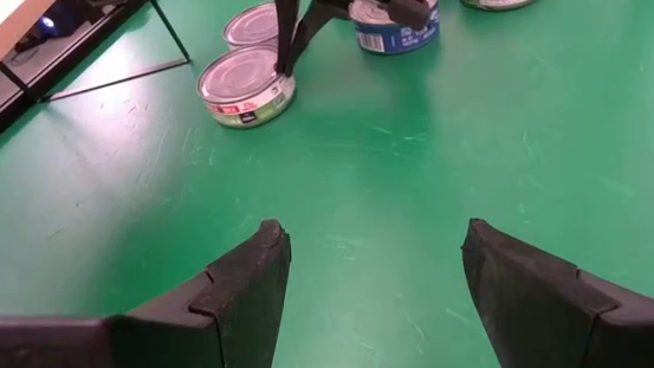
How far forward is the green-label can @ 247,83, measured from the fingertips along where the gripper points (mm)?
Around 244 millimeters to go.
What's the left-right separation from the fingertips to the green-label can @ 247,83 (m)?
Should be 0.091 meters to the left.
